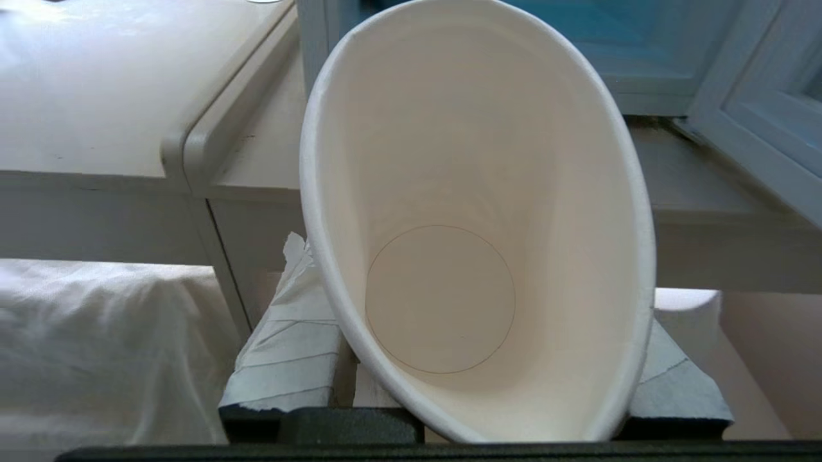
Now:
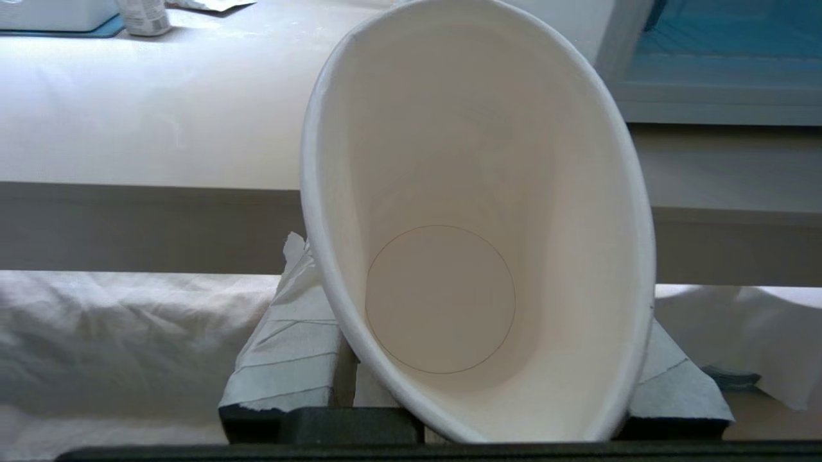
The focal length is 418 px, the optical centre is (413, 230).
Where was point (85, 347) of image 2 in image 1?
out of view
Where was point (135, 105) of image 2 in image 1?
out of view
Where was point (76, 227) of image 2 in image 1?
out of view
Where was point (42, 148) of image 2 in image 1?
out of view
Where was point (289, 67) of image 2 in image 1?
[73, 49]
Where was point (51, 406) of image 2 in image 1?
out of view
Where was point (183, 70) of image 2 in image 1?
out of view
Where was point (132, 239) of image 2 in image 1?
out of view
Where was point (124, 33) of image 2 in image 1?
out of view
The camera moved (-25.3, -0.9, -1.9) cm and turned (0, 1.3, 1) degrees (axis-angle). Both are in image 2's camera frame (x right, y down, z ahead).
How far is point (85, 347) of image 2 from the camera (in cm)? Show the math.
Same point in image 1: out of view, so can't triangulate
Depth ≈ 61.3 cm
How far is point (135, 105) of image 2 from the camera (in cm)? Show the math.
Same point in image 1: out of view, so can't triangulate
Depth ≈ 38.4 cm
